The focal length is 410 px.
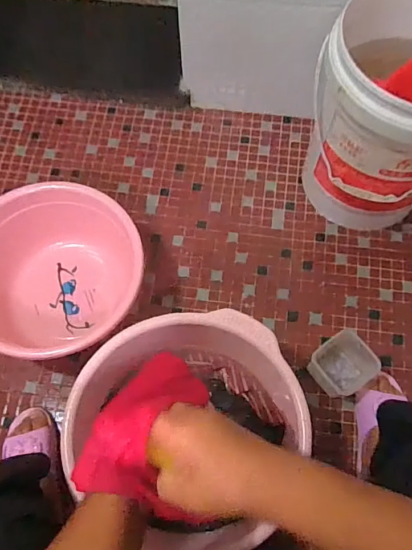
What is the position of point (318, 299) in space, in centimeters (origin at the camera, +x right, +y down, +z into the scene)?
(24.5, 6.0, 90.4)

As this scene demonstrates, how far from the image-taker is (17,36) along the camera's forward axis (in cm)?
129.4

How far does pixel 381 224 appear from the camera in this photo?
3.157 ft

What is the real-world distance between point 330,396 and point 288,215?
0.426m

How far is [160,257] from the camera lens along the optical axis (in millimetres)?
952

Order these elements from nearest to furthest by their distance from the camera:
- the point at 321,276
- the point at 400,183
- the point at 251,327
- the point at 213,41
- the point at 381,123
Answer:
1. the point at 251,327
2. the point at 381,123
3. the point at 400,183
4. the point at 321,276
5. the point at 213,41

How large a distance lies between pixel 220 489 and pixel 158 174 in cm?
86.7

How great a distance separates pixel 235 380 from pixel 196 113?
71.6 cm

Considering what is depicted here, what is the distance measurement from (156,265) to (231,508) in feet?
2.292

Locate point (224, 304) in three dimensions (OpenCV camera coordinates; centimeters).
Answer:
(4.0, 7.0, 89.9)

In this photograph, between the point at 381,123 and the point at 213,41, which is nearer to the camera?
the point at 381,123

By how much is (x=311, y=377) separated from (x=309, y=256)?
277mm

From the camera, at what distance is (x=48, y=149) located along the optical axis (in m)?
1.071

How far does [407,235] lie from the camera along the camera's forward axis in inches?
38.43

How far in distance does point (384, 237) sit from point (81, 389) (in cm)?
74.8

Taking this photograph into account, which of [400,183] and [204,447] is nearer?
[204,447]

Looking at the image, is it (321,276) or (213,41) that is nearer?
(321,276)

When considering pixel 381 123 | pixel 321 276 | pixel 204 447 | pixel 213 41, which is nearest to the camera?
pixel 204 447

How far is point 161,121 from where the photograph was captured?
110.7cm

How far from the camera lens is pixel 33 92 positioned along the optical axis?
45.09 inches

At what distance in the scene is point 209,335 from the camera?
0.758 metres

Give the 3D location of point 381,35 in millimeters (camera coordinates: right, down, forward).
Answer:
(339, -450, 878)

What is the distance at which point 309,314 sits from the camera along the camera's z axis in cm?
89.0
